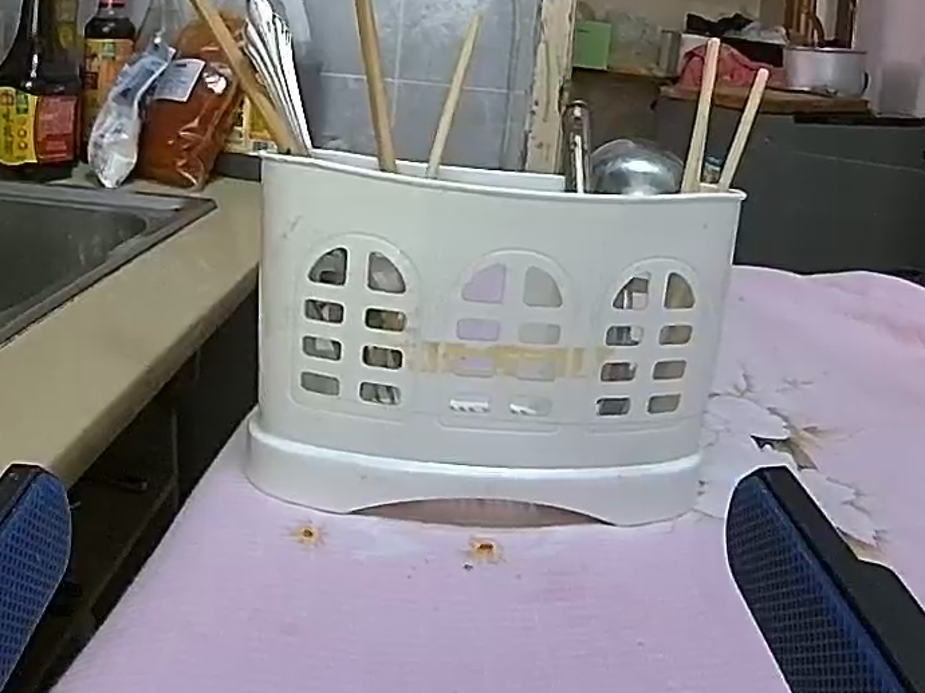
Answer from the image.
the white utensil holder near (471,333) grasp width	118 mm.
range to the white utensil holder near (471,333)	283 mm.
